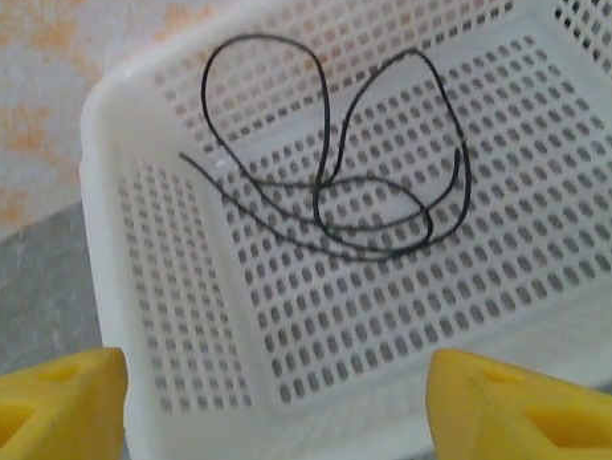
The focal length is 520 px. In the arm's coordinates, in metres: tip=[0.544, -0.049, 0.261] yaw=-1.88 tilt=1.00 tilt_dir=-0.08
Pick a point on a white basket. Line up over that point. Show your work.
White basket: pixel (113, 143)
Going straight down, the gripper lands at: (388, 421)
Gap right in the picture ≈ -0.156 m
Gap up in the picture ≈ 0.161 m
Picture right, in the arm's axes = (cos(yaw), sin(yaw)) = (cos(-1.88), sin(-1.88)) = (-0.304, -0.953)
Picture up, in the arm's axes = (-sin(yaw), cos(yaw)) = (0.953, -0.304)
Move = gap right · picture right + gap up · picture up = -0.156 · (-0.304, -0.953) + 0.161 · (0.953, -0.304) = (0.201, 0.100) m
Target = tip + move = (0.544, -0.049) + (0.201, 0.100) = (0.745, 0.051) m
Length of the move = √(0.201² + 0.100²) = 0.225 m
Lined up to begin with (within 0.02 m)? 0.225 ≥ 0.02, so no
